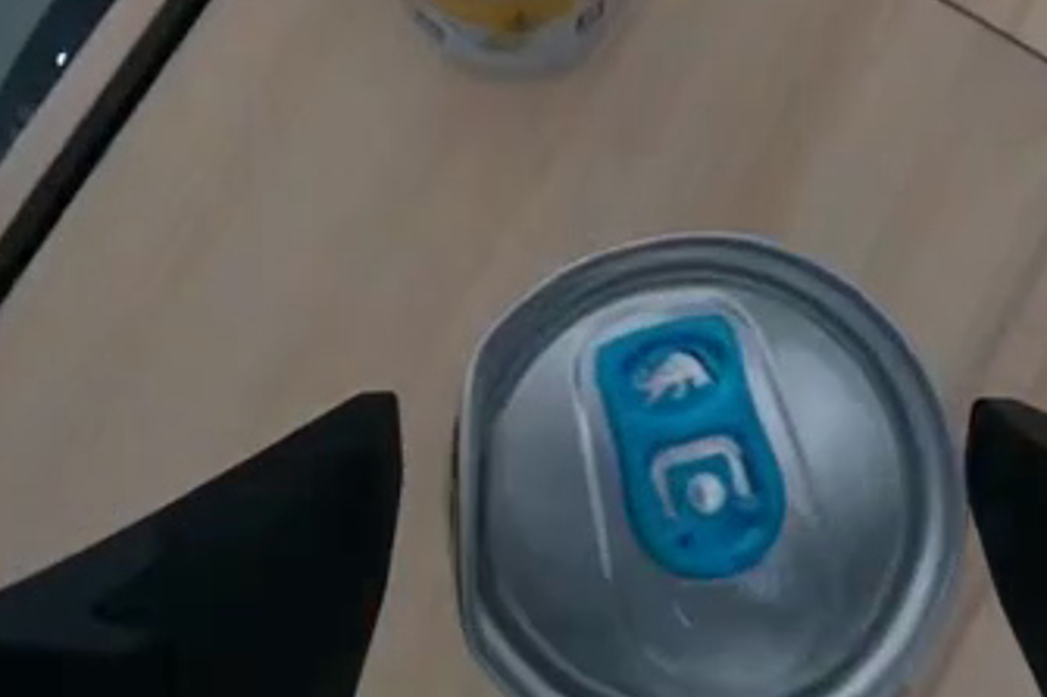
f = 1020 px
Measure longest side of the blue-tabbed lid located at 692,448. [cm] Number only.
2.5

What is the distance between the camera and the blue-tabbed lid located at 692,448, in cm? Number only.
9.7

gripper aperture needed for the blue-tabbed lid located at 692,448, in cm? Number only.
1.4

